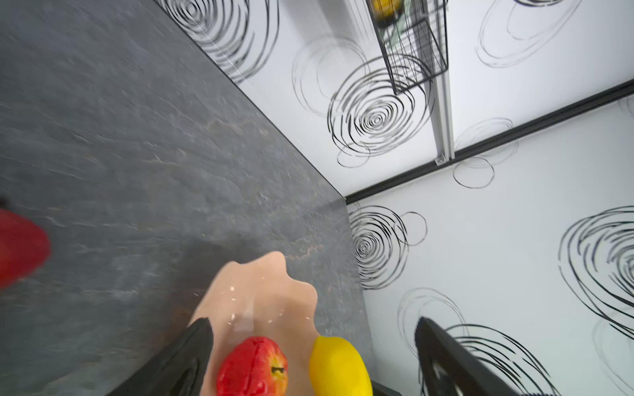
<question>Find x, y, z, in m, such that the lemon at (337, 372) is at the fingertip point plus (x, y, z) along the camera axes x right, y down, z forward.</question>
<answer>(0.025, 0.120, 0.143)</answer>
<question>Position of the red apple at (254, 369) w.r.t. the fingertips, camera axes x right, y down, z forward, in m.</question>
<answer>(-0.061, 0.108, 0.131)</answer>
